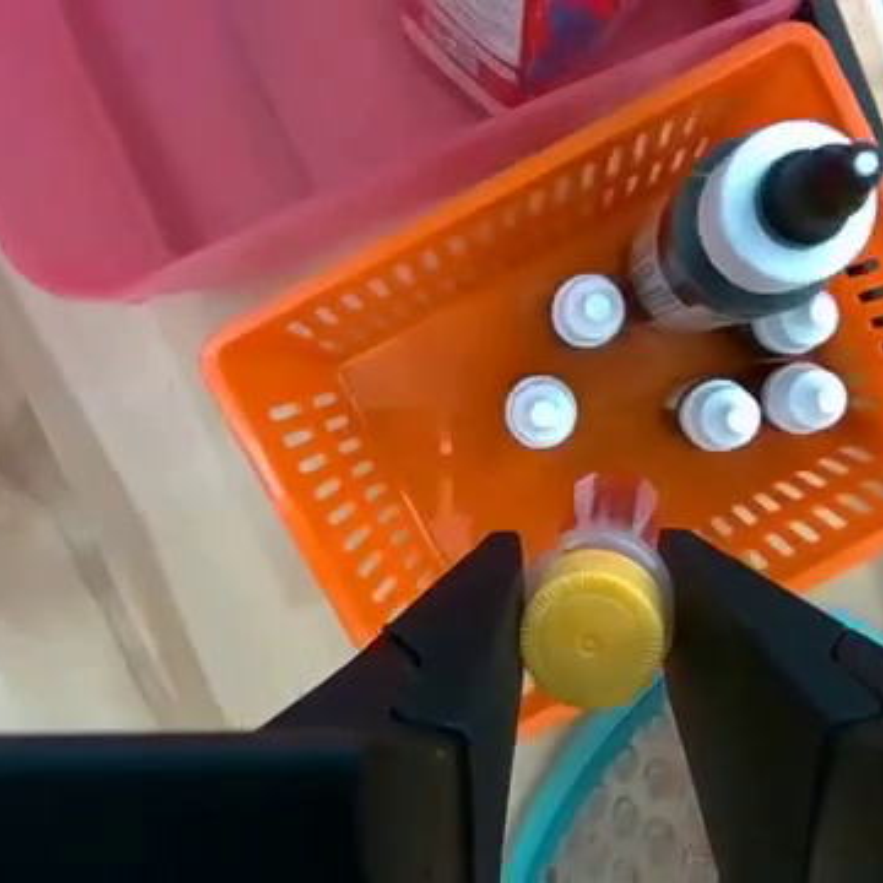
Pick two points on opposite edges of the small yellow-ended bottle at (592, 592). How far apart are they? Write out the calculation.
True span ≈ 1.6 cm
Edge pixels: (528, 585), (670, 602)
Span in pixels = √((670 - 528)² + (602 - 585)²) = 143 px
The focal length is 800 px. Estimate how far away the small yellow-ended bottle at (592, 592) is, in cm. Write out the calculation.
Distance = focal length · true span / span in pixels = 800 · 1.6 / 143 = 9.0 cm
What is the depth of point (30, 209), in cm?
16.7
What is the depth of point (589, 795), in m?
0.232
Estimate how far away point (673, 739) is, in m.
0.224
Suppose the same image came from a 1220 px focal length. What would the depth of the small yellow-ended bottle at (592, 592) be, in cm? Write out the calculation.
Distance = focal length · true span / span in pixels = 1220 · 1.6 / 143 = 13.7 cm
